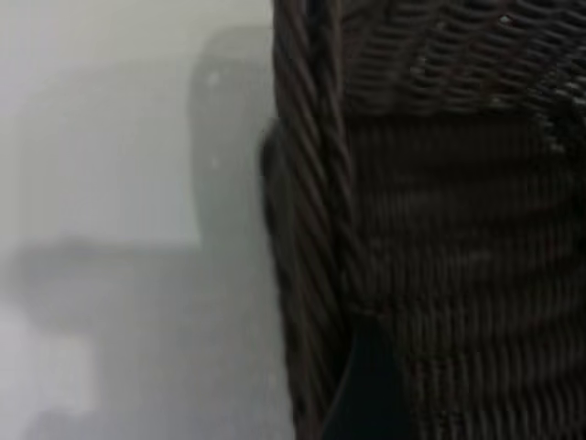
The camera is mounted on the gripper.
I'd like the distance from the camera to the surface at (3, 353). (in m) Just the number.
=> 0.204
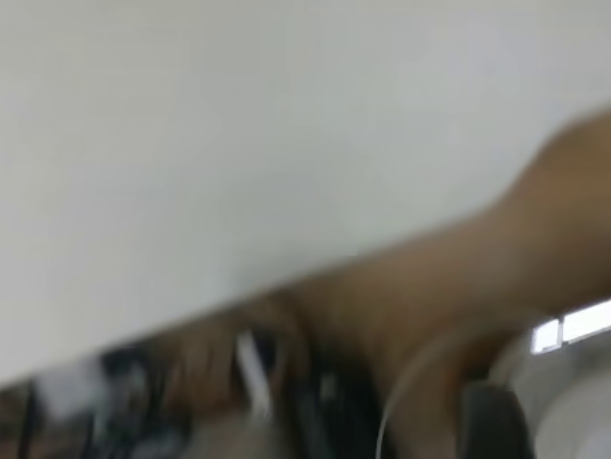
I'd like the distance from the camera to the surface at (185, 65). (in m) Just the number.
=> 0.424
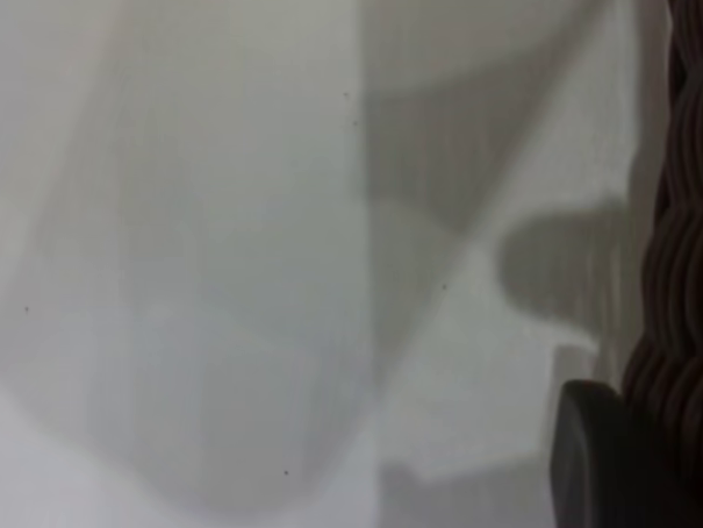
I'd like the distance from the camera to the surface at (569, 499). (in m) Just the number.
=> 0.114
